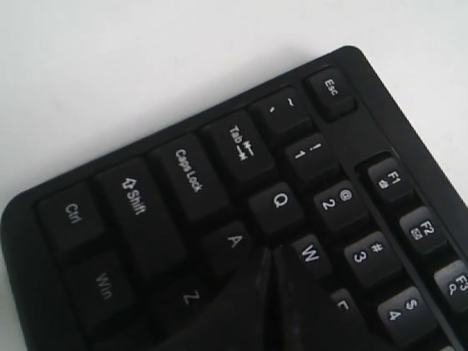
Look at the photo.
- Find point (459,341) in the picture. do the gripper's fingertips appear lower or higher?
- In the picture, the gripper's fingertips appear higher than point (459,341).
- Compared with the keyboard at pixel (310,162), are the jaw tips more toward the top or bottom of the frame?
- The jaw tips are nearer the bottom of the frame than the keyboard at pixel (310,162).
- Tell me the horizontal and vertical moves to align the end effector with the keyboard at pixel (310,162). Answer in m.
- Just 0.013 metres right and 0.033 metres up.
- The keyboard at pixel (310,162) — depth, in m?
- The keyboard at pixel (310,162) sits about 0.136 metres away.
